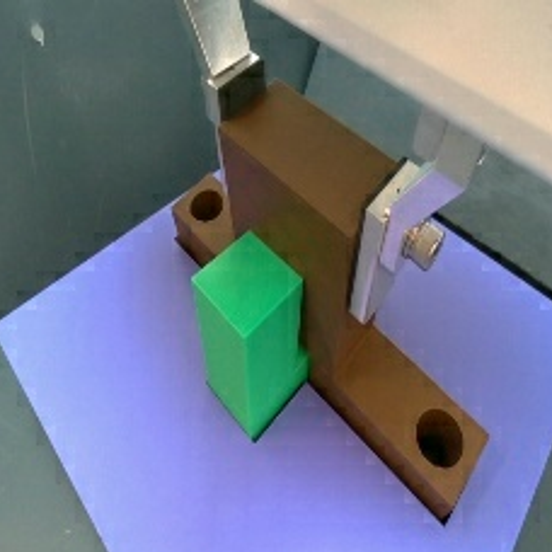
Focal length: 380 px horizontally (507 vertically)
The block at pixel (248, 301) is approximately 3.9 centimetres in width.
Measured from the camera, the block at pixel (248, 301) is 13.5 centimetres away.
